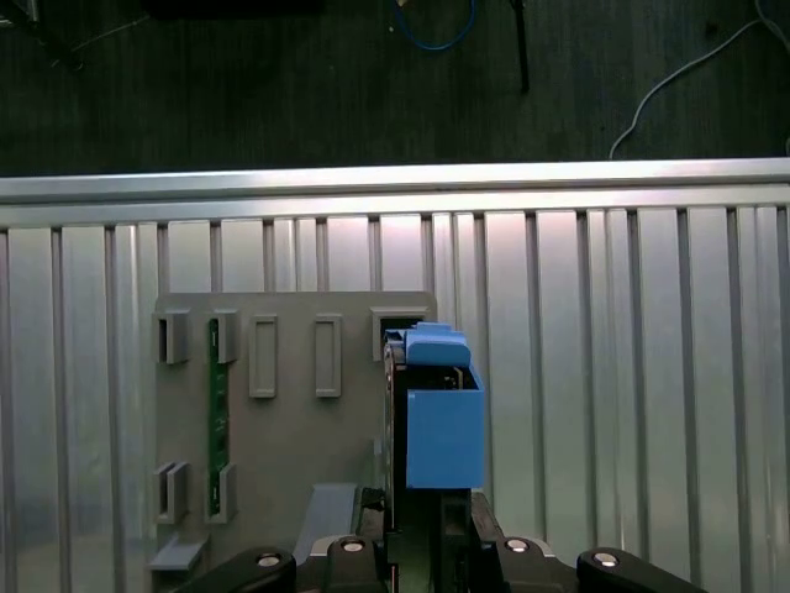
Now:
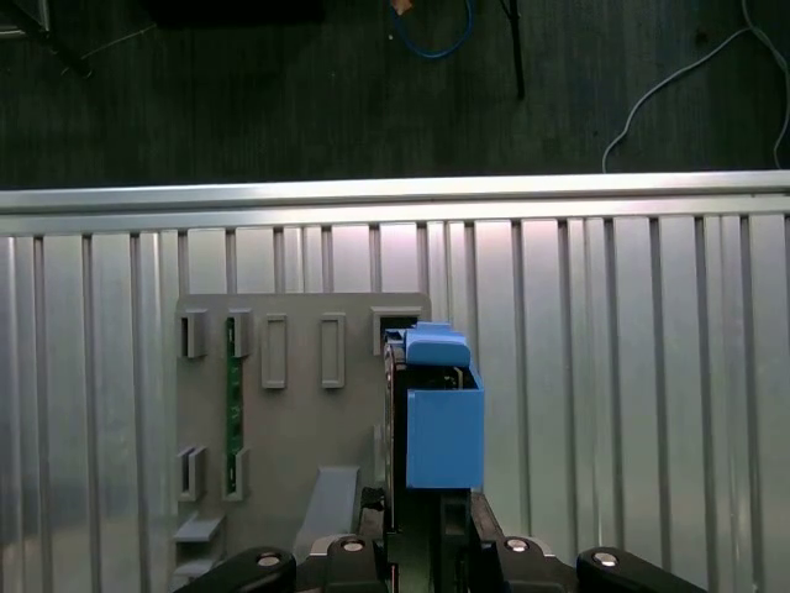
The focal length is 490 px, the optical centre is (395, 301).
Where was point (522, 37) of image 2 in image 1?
[527, 29]
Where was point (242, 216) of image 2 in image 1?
[229, 207]
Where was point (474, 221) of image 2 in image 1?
[484, 213]
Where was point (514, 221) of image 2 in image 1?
[528, 213]
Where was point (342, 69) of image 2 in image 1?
[341, 62]
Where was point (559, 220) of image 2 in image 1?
[578, 211]
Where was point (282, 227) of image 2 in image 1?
[272, 220]
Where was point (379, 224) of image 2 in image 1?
[379, 215]
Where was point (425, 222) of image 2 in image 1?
[430, 214]
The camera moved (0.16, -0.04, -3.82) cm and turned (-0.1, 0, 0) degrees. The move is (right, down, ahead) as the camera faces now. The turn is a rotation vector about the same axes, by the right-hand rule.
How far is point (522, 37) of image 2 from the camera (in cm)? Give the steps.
In image 1: (527, 29)
Lens distortion: small
Without the rotation = (527, 29) rotated by (0.1, 0, 0) degrees = (527, 28)
Parallax in y = 28 − 37 = -9 px, too small to triangulate
Depth ≈ 124.2 cm
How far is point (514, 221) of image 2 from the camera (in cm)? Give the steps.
In image 1: (528, 213)
Lens distortion: small
Without the rotation = (528, 213) rotated by (0.1, 0, 0) degrees = (528, 212)
Parallax in x = 528 − 514 = 14 px
Pixels from centre = 528 − 395 = 133 px
Depth = (focal length × move right − pixels from centre × move ahead) / parallax = (490 × 0.16 − 133 × (-3.82)) / 14 = (78.4 − (-508.06)) / 14 = 586.46 / 14 = 41.9 cm
